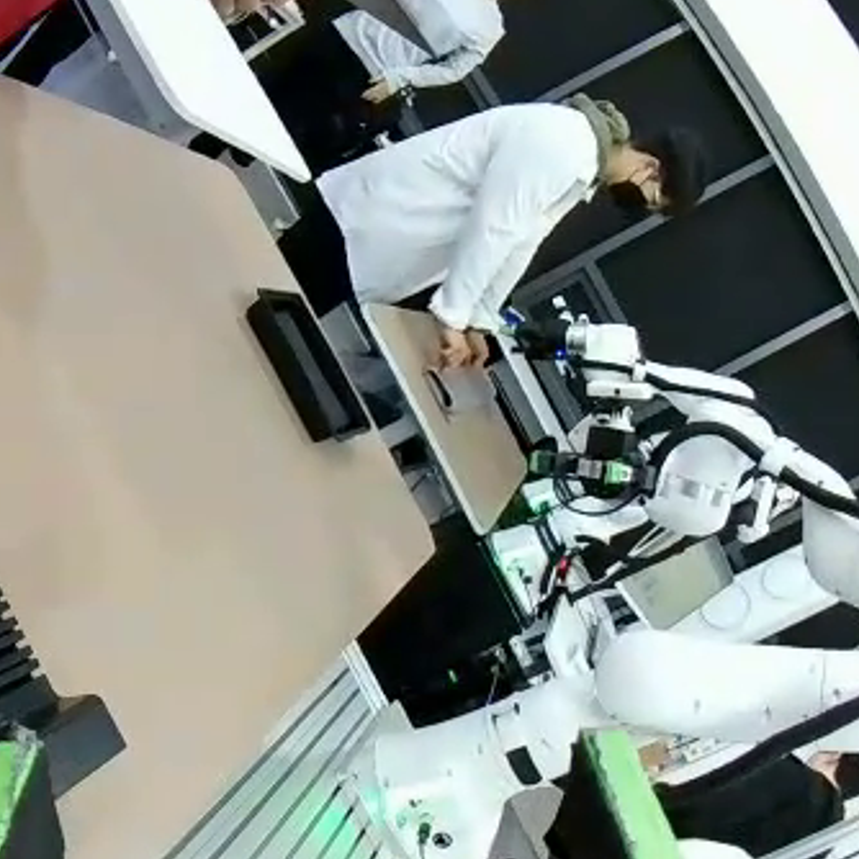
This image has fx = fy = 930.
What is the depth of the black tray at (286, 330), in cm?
104.8
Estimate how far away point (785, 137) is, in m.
4.075
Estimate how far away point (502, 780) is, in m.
1.025
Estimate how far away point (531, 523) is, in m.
2.259
